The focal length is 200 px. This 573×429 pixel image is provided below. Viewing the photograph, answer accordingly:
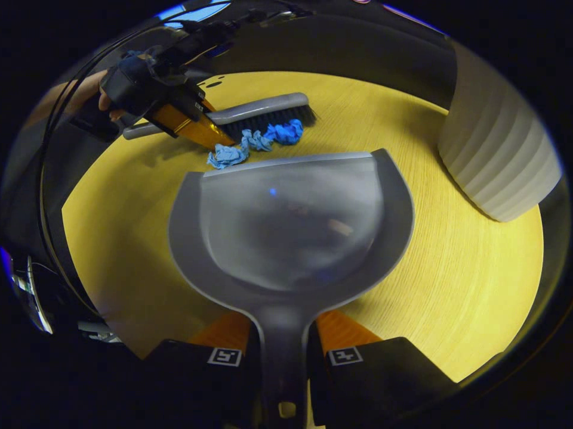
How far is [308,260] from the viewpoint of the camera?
0.154 metres

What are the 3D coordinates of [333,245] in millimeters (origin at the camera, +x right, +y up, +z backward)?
(40, -30, -155)

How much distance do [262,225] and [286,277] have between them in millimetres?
58

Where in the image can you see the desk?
[464, 286]

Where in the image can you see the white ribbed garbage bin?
(499, 155)

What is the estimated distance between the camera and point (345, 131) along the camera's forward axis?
22.7 cm

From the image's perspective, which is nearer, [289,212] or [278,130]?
[289,212]

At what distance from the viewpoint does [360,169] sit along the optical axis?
17.4 cm

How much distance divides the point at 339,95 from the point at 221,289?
0.393 meters

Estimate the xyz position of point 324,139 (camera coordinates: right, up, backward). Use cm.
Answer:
(4.9, 10.9, -22.2)

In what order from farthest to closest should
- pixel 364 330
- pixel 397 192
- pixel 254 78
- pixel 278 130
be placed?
pixel 254 78 > pixel 278 130 > pixel 397 192 > pixel 364 330

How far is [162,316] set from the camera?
141 mm

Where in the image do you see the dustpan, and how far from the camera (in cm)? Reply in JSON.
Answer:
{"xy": [287, 229], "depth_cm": 16.8}

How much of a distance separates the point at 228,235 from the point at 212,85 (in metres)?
0.568

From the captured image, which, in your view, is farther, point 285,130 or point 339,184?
point 285,130

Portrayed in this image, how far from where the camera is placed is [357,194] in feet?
0.548

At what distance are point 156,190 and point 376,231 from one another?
0.278 meters

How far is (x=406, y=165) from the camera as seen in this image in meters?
0.187

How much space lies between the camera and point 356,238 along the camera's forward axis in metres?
0.153

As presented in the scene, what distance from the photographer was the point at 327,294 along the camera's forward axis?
0.414 feet
